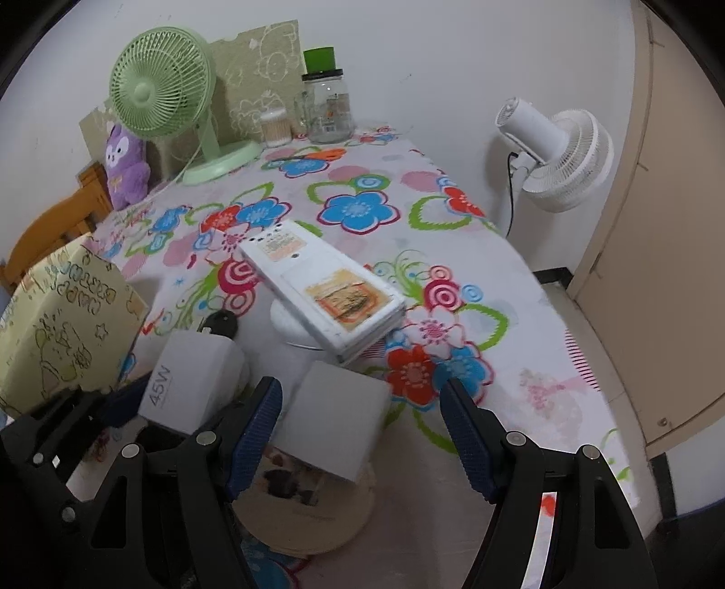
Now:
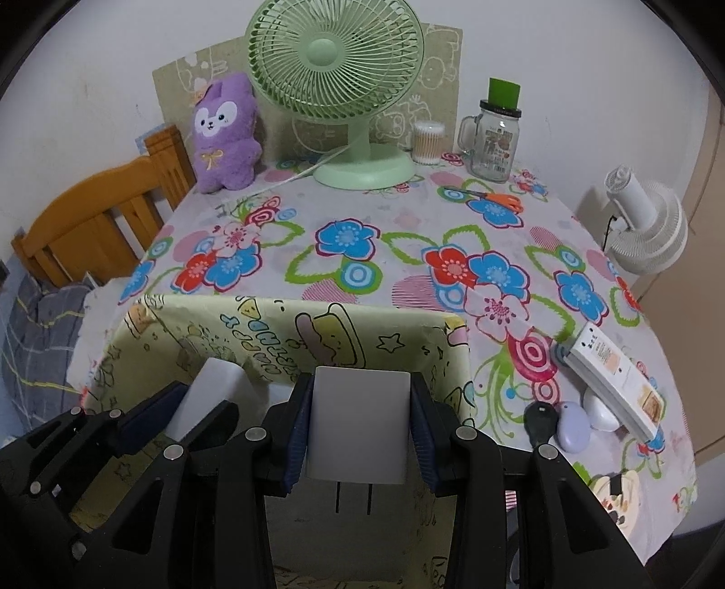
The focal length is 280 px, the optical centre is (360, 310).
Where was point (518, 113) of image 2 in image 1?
[338, 72]
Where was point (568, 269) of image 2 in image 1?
[356, 191]
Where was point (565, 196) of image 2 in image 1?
[461, 148]
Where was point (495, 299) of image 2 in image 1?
[238, 233]
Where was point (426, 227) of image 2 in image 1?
[225, 195]
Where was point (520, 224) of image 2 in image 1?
[322, 169]
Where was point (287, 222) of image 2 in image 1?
[146, 219]
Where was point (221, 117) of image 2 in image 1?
[119, 150]
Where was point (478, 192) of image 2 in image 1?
[302, 155]
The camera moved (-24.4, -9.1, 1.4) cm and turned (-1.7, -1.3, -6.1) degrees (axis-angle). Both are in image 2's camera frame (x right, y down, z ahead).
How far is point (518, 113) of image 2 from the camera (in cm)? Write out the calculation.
Match in image 1: (338, 72)
Lens distortion: too large to triangulate
Depth by eye ≈ 31.0 cm
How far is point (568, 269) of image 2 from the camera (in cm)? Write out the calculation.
Match in image 1: (356, 191)
Lens distortion: too large to triangulate
Depth by eye ≈ 27.6 cm
